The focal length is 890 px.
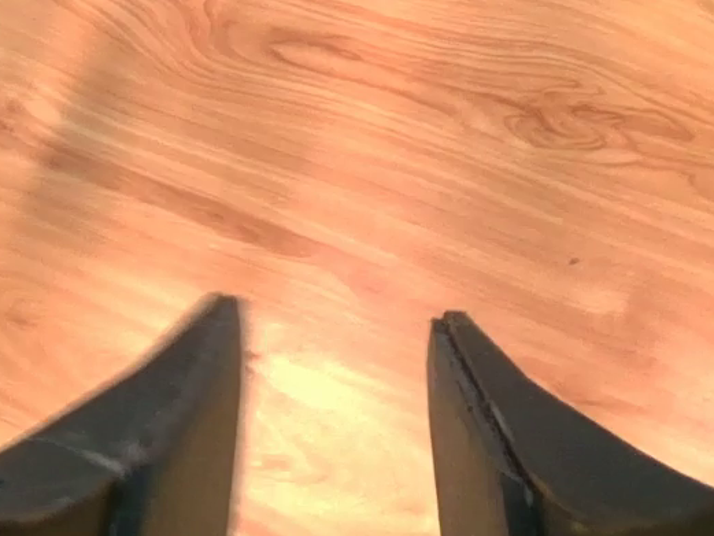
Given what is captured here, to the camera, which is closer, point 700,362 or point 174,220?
point 700,362

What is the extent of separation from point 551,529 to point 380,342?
1.219 ft

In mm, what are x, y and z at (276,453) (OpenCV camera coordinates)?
(-41, 92, 448)

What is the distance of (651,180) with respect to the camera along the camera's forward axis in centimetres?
39.6

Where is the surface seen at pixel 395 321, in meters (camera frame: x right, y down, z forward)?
(0.018, 0.025, 0.430)

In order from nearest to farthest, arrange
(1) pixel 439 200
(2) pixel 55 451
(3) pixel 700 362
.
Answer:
1. (2) pixel 55 451
2. (3) pixel 700 362
3. (1) pixel 439 200

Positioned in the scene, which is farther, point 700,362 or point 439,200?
point 439,200

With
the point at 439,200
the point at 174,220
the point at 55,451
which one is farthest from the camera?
the point at 174,220

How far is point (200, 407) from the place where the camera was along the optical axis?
0.348 feet

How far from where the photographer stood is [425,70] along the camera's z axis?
0.424 metres

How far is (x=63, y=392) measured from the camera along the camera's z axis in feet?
1.585

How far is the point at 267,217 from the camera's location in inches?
17.64

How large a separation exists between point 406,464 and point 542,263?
0.380 feet

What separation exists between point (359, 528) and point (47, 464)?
1.219 feet

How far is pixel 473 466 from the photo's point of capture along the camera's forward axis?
8.9 cm

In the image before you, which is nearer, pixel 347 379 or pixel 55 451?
pixel 55 451

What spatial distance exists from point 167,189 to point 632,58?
24.0 centimetres

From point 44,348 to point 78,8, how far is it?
188 mm

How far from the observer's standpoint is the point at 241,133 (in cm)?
45.1

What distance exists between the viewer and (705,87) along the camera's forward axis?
38.9 cm

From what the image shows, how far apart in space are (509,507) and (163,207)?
1.351 ft

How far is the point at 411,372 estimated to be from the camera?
42.8 centimetres

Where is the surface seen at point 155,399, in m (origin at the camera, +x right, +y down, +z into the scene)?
(-0.023, 0.015, 0.101)
